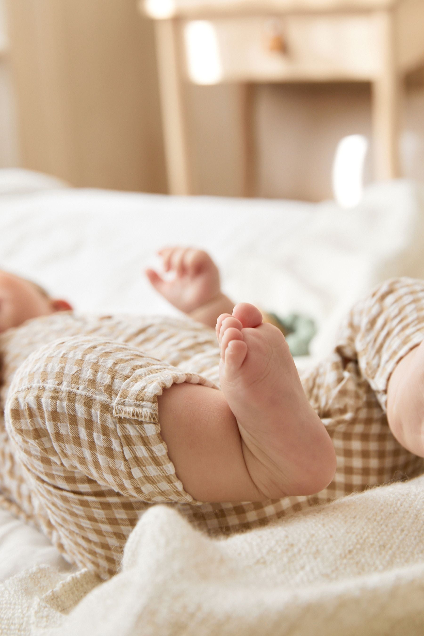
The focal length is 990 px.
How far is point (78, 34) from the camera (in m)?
2.310
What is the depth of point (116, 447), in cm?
67.3
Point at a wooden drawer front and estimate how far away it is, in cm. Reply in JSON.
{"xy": [299, 46], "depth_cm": 177.4}
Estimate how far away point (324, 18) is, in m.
1.715
